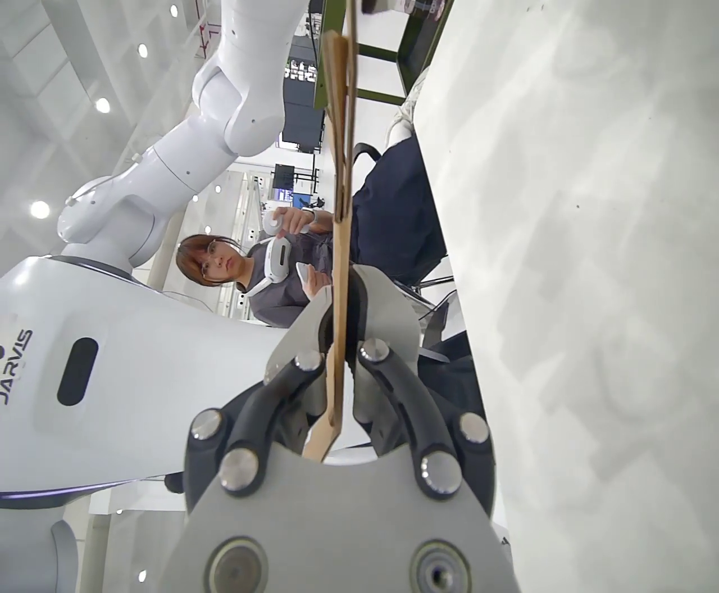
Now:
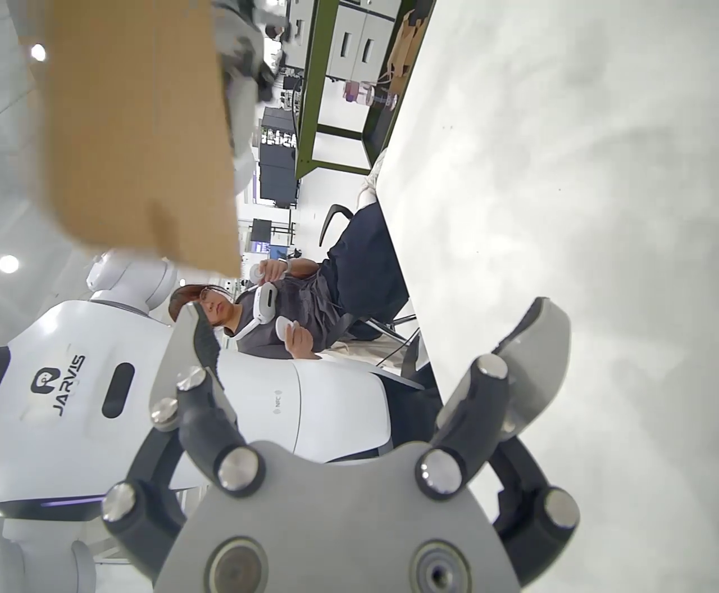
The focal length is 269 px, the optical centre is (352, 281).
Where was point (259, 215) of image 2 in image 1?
[282, 160]
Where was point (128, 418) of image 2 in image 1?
[91, 406]
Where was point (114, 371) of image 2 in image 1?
[72, 349]
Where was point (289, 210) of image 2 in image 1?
[312, 155]
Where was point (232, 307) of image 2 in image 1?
[244, 261]
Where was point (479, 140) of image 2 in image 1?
[597, 17]
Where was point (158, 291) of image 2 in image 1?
[146, 246]
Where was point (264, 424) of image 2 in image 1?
hidden
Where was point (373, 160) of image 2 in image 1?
[409, 86]
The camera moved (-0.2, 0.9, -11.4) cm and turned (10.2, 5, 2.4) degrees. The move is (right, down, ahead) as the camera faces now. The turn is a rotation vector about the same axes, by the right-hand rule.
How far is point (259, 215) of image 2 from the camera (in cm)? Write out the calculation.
In image 1: (282, 160)
Lens distortion: small
Corrected for the turn = (282, 160) rotated by (-10.2, -5, -2.4) degrees = (257, 215)
Shift in x = 257 - 259 = -2 px, too small to triangulate
Estimated depth ≈ 544.3 cm
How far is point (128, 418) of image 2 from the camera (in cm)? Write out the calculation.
In image 1: (91, 406)
Lens distortion: too large to triangulate
Estimated depth ≈ 31.9 cm
